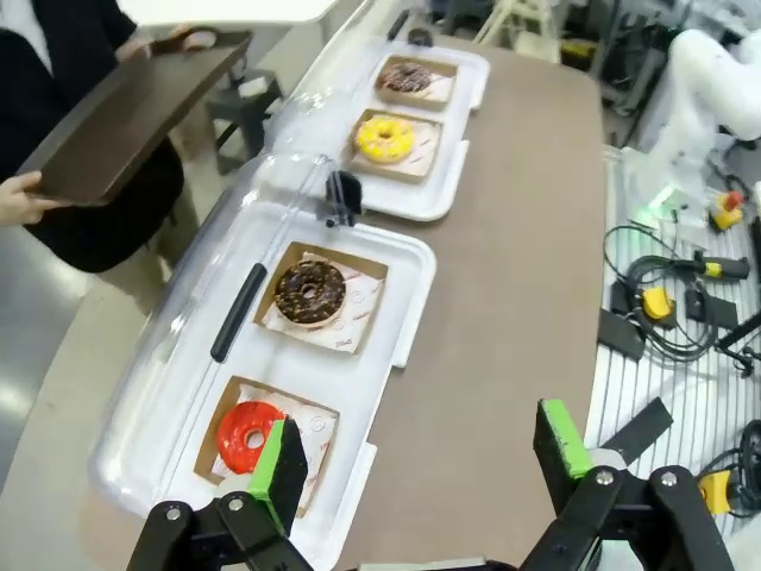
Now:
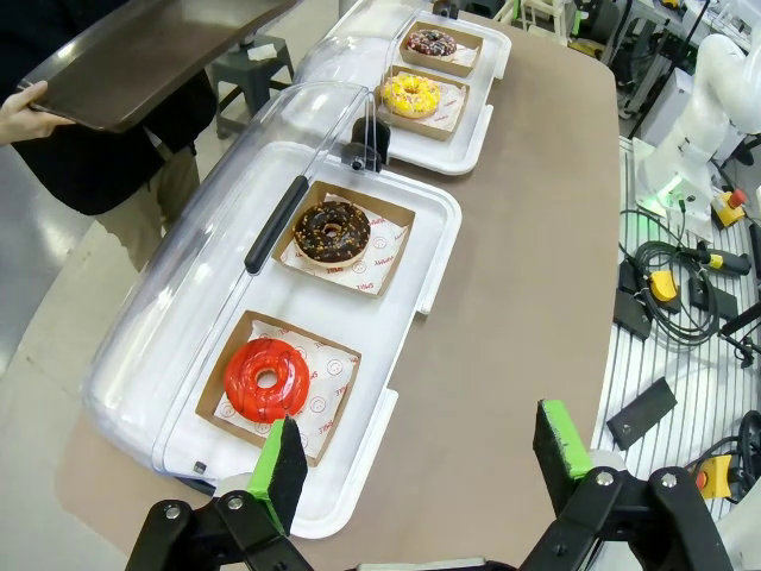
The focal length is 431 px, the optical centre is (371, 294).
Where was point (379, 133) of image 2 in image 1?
[349, 191]
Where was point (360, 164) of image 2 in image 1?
[333, 222]
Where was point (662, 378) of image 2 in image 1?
[658, 398]
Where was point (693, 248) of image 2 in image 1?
[688, 258]
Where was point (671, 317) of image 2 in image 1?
[666, 334]
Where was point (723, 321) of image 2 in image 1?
[722, 331]
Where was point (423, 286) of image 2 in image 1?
[399, 339]
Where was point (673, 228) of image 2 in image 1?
[667, 240]
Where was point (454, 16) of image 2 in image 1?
[429, 43]
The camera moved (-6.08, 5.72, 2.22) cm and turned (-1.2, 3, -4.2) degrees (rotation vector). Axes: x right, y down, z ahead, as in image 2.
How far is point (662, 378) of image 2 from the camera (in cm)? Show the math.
Match in image 1: (658, 398)
Lens distortion: too large to triangulate
Estimated depth ≈ 62.4 cm
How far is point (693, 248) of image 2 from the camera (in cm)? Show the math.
Match in image 1: (688, 258)
Lens distortion: too large to triangulate
Estimated depth ≈ 73.7 cm
